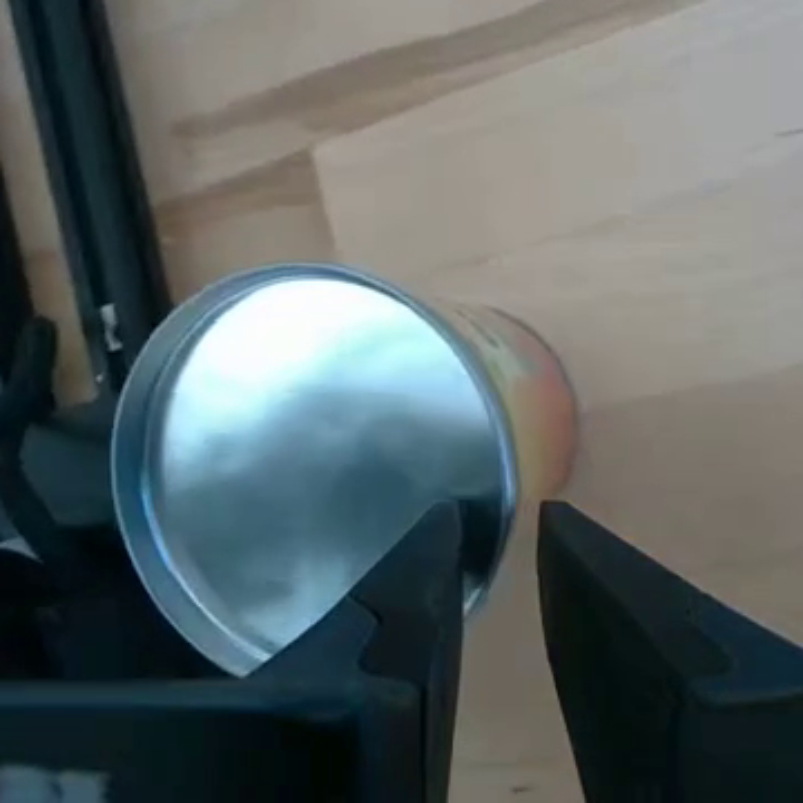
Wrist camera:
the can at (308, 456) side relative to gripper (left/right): left
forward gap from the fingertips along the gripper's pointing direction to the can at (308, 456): 18 mm
